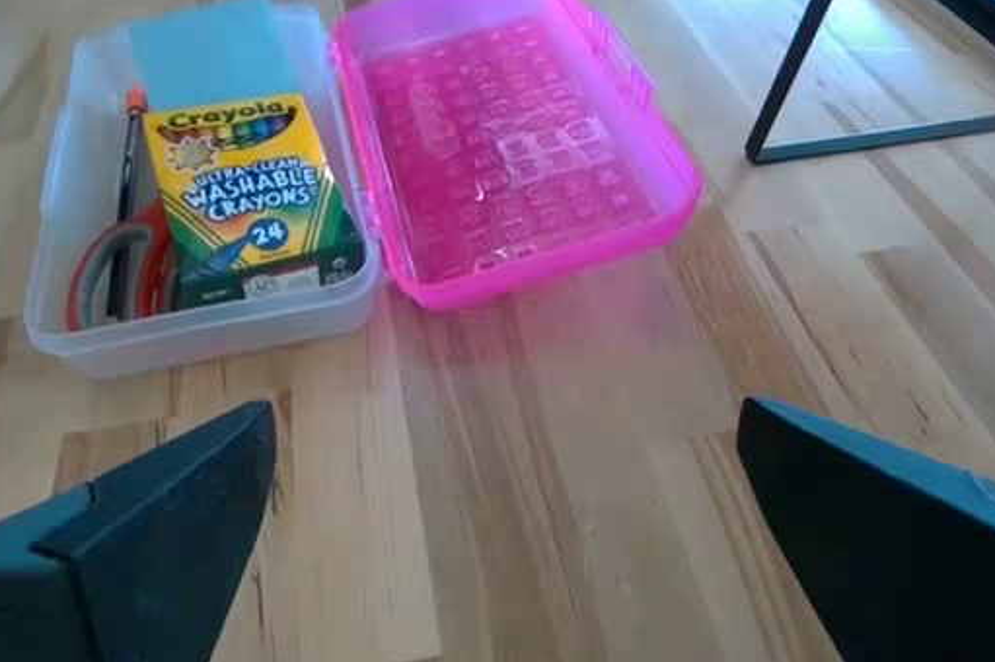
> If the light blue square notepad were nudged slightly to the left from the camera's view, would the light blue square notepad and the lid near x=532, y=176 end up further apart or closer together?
further apart
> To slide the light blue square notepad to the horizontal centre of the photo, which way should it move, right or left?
right
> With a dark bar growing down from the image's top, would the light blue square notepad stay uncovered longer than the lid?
no
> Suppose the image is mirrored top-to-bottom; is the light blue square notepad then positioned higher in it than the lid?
no
